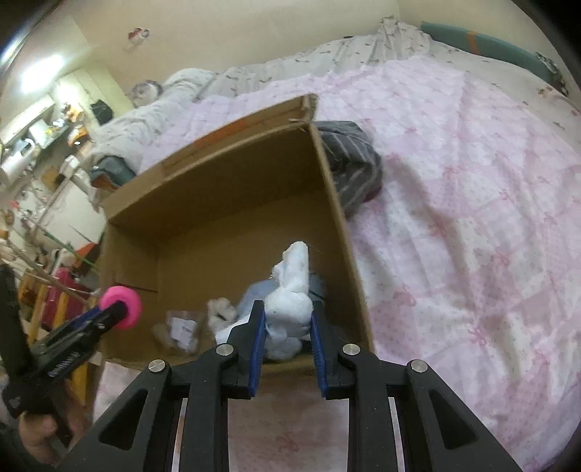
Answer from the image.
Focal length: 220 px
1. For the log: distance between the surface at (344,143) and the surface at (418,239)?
~0.140 metres
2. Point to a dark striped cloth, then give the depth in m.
(354,159), 0.236 metres
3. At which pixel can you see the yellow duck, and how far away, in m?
no yellow duck visible
